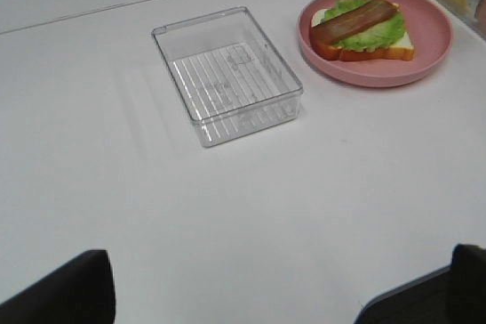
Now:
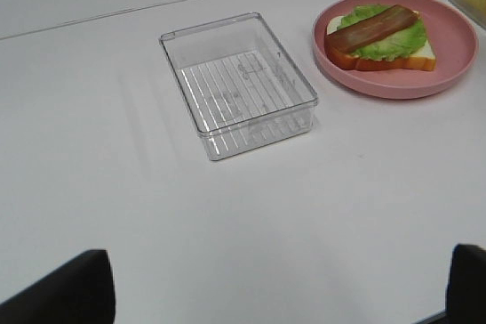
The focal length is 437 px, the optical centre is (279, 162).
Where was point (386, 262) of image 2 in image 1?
[366, 236]
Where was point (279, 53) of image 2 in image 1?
[266, 45]
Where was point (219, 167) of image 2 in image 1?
[212, 153]
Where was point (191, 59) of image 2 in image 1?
[182, 51]
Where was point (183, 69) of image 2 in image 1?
[175, 62]
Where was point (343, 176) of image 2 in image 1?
[327, 160]
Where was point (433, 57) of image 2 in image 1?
[411, 47]
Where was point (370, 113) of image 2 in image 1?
[353, 101]
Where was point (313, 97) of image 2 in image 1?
[298, 86]
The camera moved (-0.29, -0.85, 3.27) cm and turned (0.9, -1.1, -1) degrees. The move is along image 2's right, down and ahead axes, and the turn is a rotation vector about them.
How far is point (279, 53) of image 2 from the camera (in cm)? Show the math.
Match in image 1: (266, 45)
Lens distortion: small
Corrected for the turn = (266, 45) rotated by (-0.9, 1.1, 1) degrees = (276, 52)
Disparity in x = 276 − 279 = -3 px, too small to triangulate
Estimated depth ≈ 53.0 cm
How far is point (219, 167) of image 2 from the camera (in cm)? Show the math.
Match in image 1: (212, 153)
Lens distortion: small
Corrected for the turn = (212, 153) rotated by (-0.9, 1.1, 1) degrees = (221, 159)
Disparity in y = 159 − 167 = -8 px, too small to triangulate
Estimated depth ≈ 46.7 cm
